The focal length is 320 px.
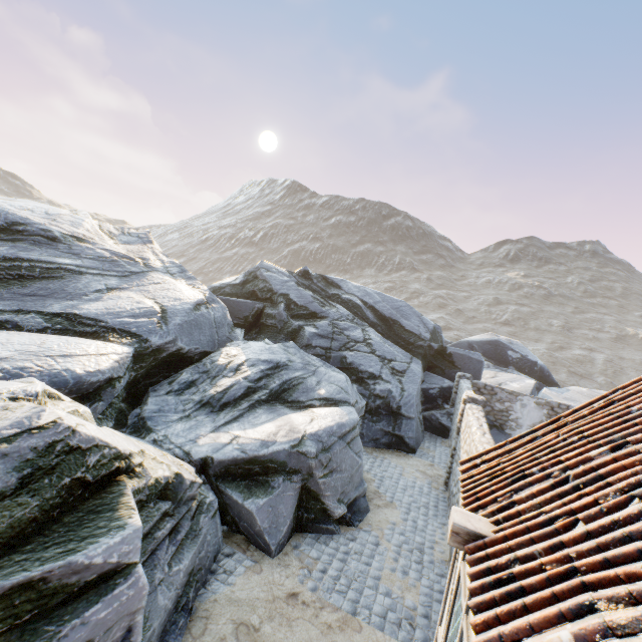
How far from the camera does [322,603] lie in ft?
18.8

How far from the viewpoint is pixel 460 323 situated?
56.2 m

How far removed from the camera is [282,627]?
5168 millimetres

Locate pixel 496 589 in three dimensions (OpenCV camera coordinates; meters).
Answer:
(1.48, 2.28, 2.72)

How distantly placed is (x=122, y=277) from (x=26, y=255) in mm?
2560

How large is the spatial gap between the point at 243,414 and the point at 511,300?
76.0m

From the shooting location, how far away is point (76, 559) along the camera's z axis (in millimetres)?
2828

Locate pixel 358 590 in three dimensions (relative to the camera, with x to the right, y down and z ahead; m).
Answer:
(0.72, 5.16, 6.14)

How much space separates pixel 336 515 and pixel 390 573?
1.54 m

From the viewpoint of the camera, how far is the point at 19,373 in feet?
18.2

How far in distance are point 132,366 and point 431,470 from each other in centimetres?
1066

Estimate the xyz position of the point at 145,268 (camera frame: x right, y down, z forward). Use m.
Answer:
(-6.82, -2.05, 12.52)

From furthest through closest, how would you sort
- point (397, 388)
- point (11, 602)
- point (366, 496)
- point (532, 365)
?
point (532, 365) > point (397, 388) > point (366, 496) > point (11, 602)

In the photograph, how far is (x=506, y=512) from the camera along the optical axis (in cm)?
359

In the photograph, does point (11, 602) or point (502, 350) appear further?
point (502, 350)

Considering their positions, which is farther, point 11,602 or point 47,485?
point 47,485

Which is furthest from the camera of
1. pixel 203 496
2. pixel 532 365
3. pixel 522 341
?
pixel 522 341

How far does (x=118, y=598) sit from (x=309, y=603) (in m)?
4.01

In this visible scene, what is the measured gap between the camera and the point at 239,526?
6.86 meters

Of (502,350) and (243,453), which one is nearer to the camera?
(243,453)

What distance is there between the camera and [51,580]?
2695 millimetres

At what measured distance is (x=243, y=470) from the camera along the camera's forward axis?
278 inches

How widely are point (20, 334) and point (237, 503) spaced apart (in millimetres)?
6053
